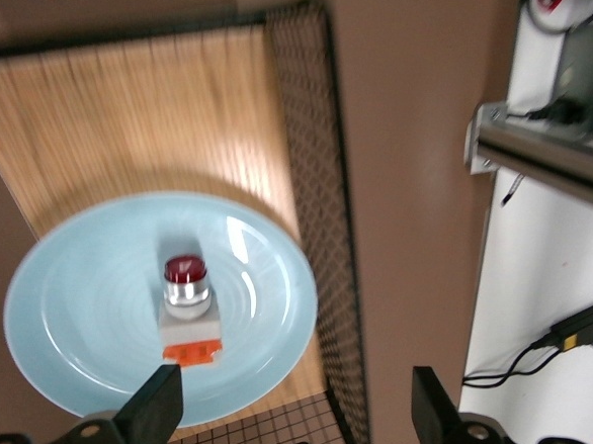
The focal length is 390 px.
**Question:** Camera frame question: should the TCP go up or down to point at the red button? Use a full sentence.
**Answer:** In this camera frame, the fingers aim at the red button once they move up.

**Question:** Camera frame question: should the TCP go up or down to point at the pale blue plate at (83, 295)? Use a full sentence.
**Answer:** In this camera frame, the fingers aim at the pale blue plate once they move up.

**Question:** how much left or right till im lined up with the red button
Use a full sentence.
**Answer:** Centering the tool tip on the red button calls for a sideways translation of 2.9 inches to the left.

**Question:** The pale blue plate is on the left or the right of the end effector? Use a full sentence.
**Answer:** For alignment with the pale blue plate, the direction of travel is left.

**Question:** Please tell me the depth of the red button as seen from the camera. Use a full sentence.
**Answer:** From where the picture was taken, the red button is about 9.7 inches away.

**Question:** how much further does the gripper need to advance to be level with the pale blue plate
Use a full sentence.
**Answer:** Projected onto the approach axis, the distance from the fingertips to the pale blue plate comes to 3.3 inches.

